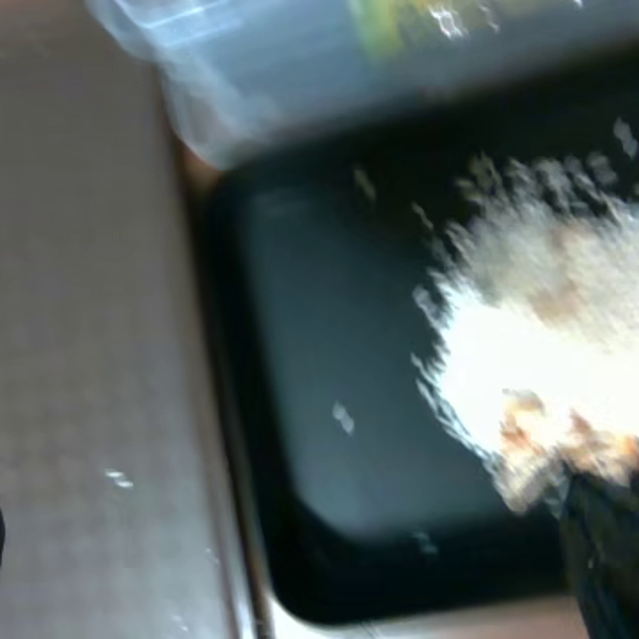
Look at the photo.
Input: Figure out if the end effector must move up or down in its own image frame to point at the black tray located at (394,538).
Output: down
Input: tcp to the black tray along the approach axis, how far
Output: 4.4 inches
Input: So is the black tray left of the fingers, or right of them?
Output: right
